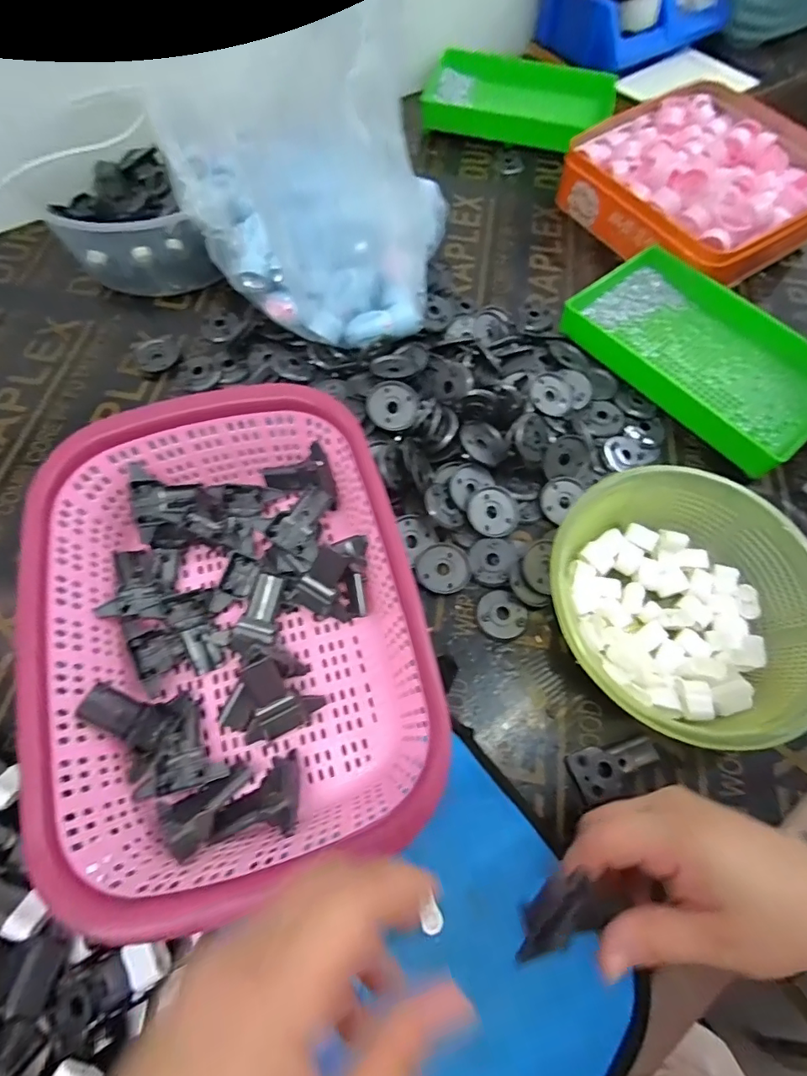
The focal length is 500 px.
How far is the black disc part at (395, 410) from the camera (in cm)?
42.8
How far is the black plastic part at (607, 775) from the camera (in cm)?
34.3
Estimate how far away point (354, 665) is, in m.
0.291
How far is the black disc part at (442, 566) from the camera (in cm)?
40.2
